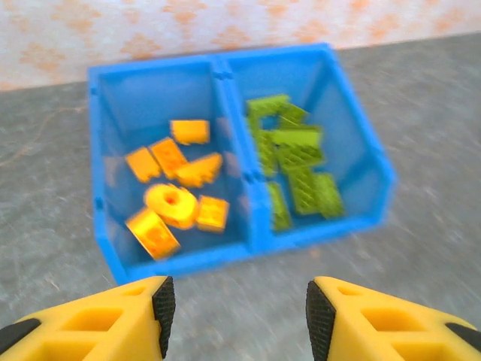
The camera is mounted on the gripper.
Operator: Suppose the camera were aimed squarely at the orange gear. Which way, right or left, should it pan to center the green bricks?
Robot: Right
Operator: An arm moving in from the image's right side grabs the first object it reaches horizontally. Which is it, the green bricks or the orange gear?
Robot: The green bricks
